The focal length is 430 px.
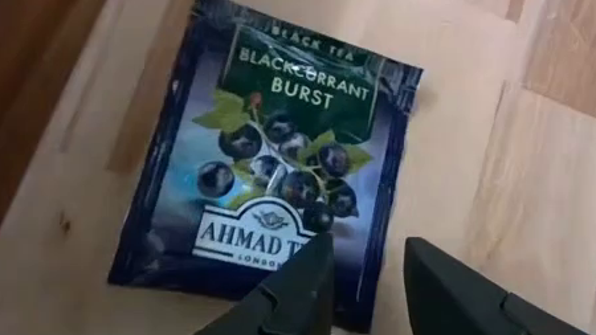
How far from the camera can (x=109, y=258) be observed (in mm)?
109

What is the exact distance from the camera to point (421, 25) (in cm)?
13.0

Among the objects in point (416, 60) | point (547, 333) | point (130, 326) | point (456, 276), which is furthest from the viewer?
point (416, 60)

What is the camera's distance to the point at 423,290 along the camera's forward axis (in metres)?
0.085

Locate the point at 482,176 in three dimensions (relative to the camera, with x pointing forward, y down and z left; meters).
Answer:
(0.121, 0.003, -0.054)

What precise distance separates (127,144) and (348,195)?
0.059m

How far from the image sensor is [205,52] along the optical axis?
11.9cm

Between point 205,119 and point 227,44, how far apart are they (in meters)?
0.022

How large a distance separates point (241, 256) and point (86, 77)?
63mm

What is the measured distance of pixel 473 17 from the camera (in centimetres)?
13.2

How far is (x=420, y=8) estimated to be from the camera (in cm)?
13.2

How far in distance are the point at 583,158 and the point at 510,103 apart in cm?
2.8

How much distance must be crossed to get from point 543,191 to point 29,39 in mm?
138

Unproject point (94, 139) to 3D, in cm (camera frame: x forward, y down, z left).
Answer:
(11.6, -0.7, 5.2)

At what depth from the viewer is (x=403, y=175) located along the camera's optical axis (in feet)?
0.391

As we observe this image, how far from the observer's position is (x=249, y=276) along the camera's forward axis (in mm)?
108

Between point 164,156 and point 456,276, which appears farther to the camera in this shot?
point 164,156

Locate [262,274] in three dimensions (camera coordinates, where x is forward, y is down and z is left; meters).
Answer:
(0.108, 0.027, 0.009)

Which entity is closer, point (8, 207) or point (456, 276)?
point (456, 276)

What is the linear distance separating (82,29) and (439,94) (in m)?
0.099

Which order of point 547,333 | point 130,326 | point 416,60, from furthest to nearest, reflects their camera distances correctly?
point 416,60, point 130,326, point 547,333

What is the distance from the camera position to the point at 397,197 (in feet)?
0.385

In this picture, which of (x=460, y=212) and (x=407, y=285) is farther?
(x=460, y=212)
